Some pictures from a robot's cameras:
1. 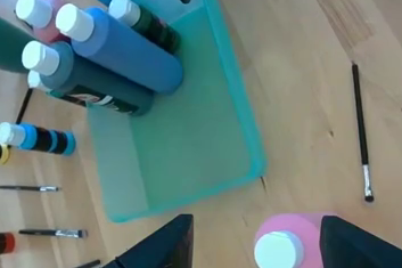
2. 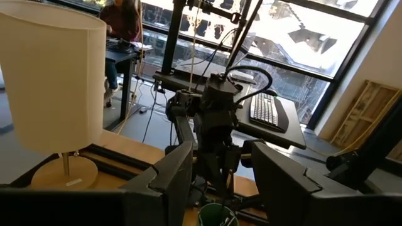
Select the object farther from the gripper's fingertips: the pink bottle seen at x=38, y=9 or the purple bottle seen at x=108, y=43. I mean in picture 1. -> The pink bottle
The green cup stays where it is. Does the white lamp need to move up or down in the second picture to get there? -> Down
